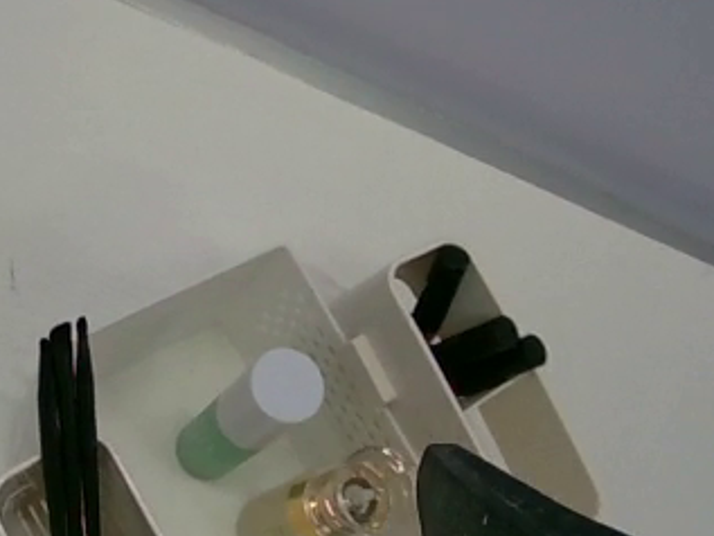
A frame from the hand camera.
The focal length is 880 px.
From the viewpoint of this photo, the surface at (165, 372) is 43.4 centimetres away.
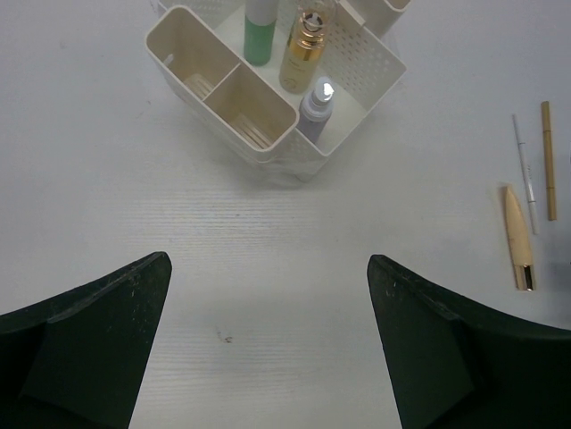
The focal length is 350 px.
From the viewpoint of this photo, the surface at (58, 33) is 37.9 centimetres away.
